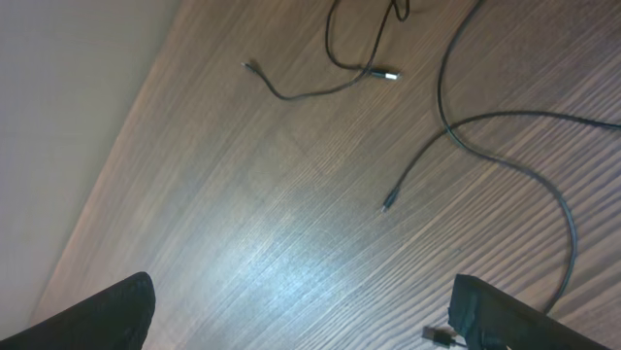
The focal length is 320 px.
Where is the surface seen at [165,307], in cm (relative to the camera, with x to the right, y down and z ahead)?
(-26.1, 24.5, 57.5)

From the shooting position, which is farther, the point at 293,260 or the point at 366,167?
the point at 293,260

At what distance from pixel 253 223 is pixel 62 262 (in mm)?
605

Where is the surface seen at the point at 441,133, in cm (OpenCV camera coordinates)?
(14.4, -4.4, 33.7)

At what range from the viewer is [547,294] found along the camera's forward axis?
0.985ft

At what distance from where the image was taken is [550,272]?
0.30 metres

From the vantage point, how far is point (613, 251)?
0.28 m

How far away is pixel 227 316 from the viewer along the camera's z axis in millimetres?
502

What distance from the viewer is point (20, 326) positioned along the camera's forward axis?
2.817 ft

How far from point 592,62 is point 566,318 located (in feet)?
0.77

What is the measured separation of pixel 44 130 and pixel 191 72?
0.900ft

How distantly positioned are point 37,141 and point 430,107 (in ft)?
2.06

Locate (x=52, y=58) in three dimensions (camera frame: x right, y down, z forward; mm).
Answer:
(-378, -171, 462)

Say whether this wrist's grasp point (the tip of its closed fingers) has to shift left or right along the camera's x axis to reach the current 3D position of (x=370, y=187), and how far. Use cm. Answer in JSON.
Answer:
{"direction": "right", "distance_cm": 7.6}

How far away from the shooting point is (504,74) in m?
0.31

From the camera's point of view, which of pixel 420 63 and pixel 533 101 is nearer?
pixel 533 101

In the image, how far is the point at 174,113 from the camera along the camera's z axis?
53.6 cm

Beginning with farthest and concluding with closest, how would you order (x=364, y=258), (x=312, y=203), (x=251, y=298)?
(x=251, y=298), (x=312, y=203), (x=364, y=258)

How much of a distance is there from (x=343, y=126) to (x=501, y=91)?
17.1 cm

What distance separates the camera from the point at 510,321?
0.07m

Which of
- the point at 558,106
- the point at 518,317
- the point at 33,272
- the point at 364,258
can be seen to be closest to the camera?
the point at 518,317

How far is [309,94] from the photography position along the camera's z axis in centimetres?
41.0

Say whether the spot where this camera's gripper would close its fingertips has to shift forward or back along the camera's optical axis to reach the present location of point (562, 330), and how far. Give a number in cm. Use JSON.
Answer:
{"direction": "back", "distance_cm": 3.3}

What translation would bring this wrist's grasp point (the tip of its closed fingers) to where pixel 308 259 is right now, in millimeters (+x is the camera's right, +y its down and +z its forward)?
(1, 79, 330)

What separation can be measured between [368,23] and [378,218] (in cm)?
23.0

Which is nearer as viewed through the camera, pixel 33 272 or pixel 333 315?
pixel 333 315

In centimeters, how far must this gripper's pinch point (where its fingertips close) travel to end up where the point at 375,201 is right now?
29.3
